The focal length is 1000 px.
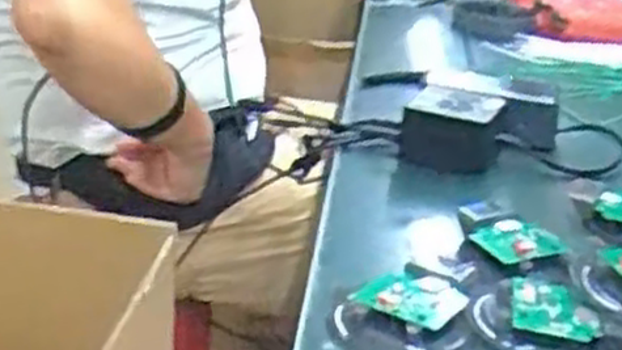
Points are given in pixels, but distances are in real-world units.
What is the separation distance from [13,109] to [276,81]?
0.506 meters

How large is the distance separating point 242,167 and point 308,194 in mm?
109

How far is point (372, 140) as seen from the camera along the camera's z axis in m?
0.897

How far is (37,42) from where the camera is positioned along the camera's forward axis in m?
1.043

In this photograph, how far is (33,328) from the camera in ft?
3.285

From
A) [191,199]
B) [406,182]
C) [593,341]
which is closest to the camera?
[593,341]

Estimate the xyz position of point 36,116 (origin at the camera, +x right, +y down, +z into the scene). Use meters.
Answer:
(-0.309, -0.066, 1.149)

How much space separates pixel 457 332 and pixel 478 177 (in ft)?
0.968

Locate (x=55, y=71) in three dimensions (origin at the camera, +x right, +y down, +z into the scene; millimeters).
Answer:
(-264, -107, 1058)

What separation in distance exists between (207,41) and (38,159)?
24.7 centimetres

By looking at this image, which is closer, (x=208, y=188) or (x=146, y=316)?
(x=146, y=316)

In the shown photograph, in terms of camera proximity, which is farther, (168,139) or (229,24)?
(229,24)

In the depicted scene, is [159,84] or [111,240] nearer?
[111,240]

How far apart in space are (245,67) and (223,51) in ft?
0.228

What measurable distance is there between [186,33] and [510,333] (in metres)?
0.719

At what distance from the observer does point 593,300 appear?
620mm

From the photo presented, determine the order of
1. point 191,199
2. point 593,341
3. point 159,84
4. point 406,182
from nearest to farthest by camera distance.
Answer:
point 593,341
point 406,182
point 159,84
point 191,199

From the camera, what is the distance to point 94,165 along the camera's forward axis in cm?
121.6

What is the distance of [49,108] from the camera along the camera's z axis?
1.130m

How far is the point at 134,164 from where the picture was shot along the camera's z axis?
115.4cm

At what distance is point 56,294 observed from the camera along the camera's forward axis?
95.8cm

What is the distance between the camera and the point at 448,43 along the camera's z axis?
4.833 ft

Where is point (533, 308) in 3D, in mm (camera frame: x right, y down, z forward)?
(139, 83, 613)
